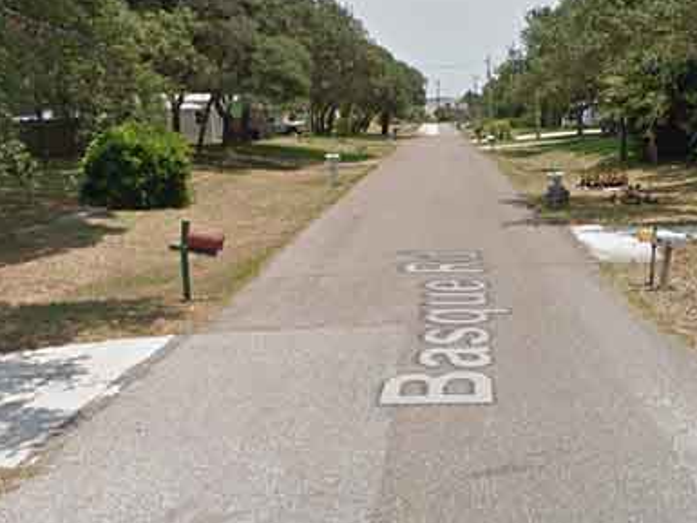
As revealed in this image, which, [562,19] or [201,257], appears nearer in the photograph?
[201,257]

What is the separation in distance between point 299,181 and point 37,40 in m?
17.1

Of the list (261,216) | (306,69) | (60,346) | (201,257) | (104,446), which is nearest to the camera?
(104,446)

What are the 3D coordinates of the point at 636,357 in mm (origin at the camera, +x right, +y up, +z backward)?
(2390, -795, -6283)

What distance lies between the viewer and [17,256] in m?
12.7

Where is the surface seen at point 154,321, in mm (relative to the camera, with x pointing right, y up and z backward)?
(-1918, -585, -8237)

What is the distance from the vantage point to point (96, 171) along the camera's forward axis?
17.8 meters

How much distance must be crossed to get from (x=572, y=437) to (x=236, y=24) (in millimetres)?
26505

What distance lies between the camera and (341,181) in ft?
80.4

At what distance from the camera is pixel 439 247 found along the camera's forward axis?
1212 cm

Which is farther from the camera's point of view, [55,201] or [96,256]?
[55,201]

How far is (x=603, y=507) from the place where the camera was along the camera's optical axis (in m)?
3.87

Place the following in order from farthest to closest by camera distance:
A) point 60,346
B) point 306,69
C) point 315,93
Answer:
point 315,93
point 306,69
point 60,346

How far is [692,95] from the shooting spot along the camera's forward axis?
24.2 metres

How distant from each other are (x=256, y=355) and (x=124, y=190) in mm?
11838

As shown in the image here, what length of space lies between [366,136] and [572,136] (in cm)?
2082

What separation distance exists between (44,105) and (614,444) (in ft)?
24.8

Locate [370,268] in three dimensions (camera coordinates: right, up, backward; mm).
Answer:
(322, -85, -10547)

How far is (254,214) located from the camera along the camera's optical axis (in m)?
17.1

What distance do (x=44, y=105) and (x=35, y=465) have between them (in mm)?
5690

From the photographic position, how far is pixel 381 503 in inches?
160

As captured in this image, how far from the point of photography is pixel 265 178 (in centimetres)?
2623

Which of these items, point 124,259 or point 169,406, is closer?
point 169,406
